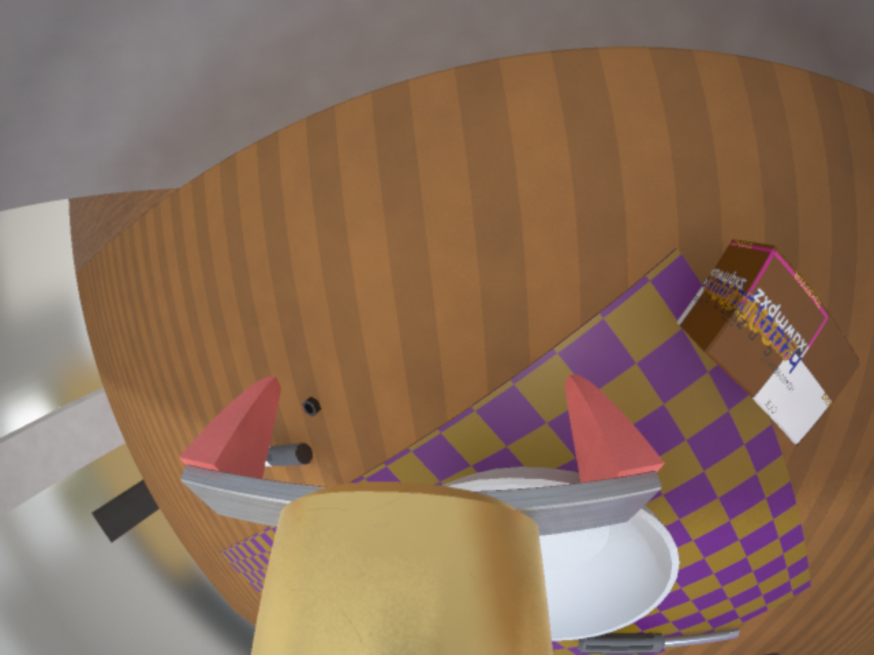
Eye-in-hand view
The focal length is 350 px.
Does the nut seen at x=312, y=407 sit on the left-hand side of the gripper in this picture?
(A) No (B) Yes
(B)
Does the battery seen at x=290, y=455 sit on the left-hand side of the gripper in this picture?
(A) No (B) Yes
(B)
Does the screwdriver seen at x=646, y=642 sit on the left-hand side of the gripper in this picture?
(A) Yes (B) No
(B)
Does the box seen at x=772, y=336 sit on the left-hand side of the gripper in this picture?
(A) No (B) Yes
(A)
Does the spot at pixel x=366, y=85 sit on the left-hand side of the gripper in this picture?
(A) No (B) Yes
(B)
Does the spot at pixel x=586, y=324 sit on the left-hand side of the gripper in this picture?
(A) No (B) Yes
(A)
